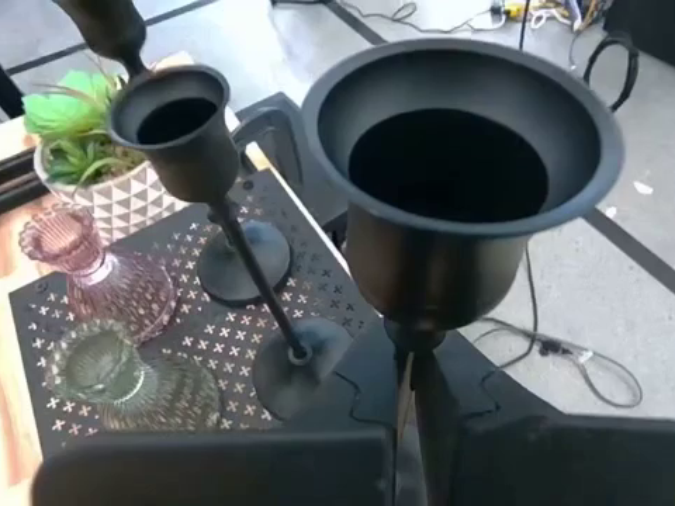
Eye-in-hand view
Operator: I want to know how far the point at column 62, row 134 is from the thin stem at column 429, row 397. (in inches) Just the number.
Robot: 17.9
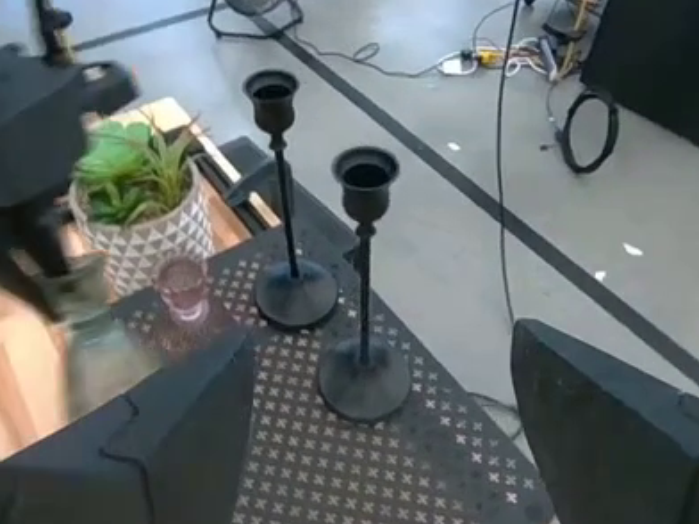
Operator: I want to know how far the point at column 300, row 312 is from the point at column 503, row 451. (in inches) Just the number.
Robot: 7.1
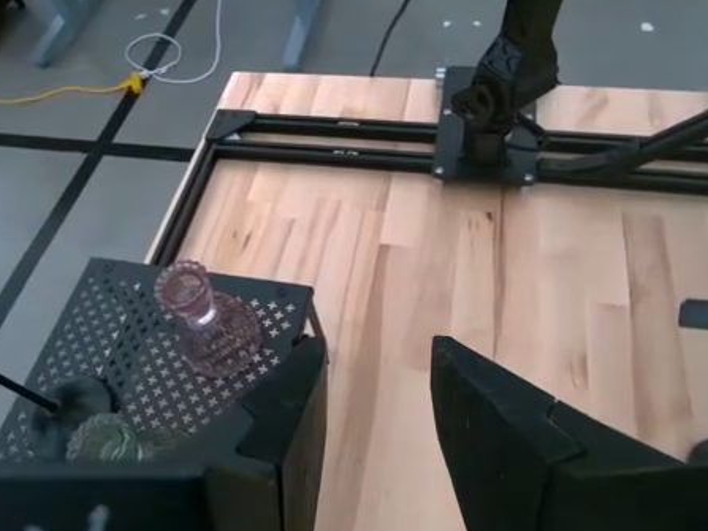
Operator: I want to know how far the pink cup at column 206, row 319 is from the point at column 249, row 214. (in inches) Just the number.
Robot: 12.7
